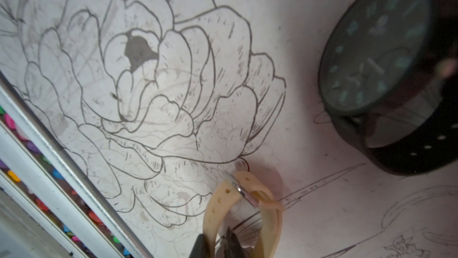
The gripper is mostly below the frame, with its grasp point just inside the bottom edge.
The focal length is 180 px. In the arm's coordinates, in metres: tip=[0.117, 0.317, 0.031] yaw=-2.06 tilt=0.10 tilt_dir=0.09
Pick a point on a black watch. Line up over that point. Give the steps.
Black watch: at (398, 65)
Spot straight below the gripper: (217, 245)
Offset right in the picture ≈ 0.048 m
Offset up in the picture ≈ 0.082 m
Picture right, in the arm's axes = (cos(yaw), sin(yaw)) = (cos(-2.06), sin(-2.06)) = (-0.470, -0.883)
Picture up, in the arm's axes = (-sin(yaw), cos(yaw)) = (0.883, -0.470)
Move = offset right · picture right + offset up · picture up = 0.048 · (-0.470, -0.883) + 0.082 · (0.883, -0.470) = (0.050, -0.081) m
New position = tip + move = (0.117, 0.317) + (0.050, -0.081) = (0.167, 0.236) m
Length of the move = √(0.050² + (-0.081)²) = 0.095 m
Already lined up (within 0.02 m)? 0.095 ≥ 0.02, so no
